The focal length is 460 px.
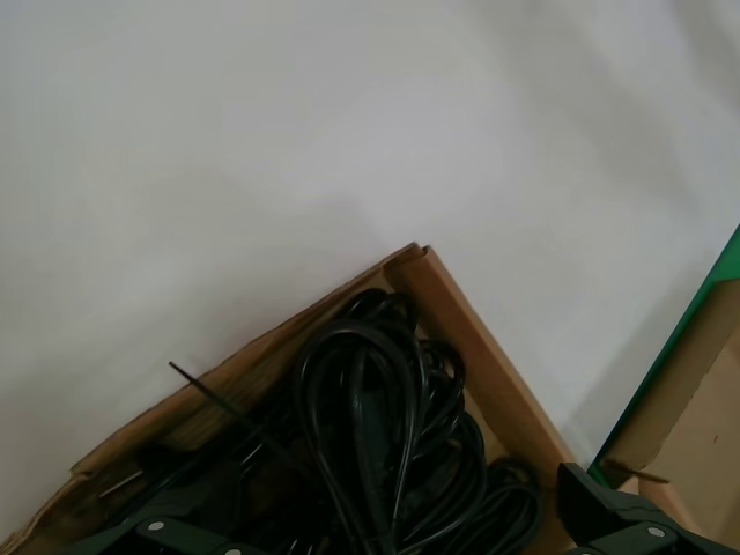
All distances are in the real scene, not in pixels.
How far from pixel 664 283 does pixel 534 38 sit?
0.24 metres

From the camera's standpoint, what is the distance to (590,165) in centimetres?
38.2

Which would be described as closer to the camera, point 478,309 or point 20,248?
point 20,248

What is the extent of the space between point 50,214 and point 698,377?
430mm

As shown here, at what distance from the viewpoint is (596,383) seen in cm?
34.6

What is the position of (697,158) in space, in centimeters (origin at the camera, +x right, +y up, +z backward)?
(32.8, 12.3, -45.1)

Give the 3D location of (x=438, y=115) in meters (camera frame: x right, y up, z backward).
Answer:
(0.047, 0.118, -0.322)

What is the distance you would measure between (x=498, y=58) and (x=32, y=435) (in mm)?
383

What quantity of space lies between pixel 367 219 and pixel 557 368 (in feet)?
0.59

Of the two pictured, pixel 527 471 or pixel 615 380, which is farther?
pixel 615 380

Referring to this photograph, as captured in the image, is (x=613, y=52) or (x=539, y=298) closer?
(x=539, y=298)

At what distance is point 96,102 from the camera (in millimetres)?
229

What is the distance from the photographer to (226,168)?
0.25m

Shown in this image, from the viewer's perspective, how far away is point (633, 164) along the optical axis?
1.333 ft

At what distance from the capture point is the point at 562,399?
1.082 ft

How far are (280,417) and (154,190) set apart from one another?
0.13m

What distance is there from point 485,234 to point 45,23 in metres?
0.28

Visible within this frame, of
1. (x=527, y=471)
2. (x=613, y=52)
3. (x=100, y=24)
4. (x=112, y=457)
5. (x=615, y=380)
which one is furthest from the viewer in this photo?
(x=613, y=52)

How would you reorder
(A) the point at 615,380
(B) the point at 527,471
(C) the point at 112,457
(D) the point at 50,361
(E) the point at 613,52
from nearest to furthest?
(C) the point at 112,457 < (D) the point at 50,361 < (B) the point at 527,471 < (A) the point at 615,380 < (E) the point at 613,52

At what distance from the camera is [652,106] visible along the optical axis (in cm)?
43.2

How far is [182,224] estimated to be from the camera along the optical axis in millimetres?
238

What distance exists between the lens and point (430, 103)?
320 millimetres

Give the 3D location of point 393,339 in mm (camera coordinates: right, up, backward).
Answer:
(10, -29, -224)
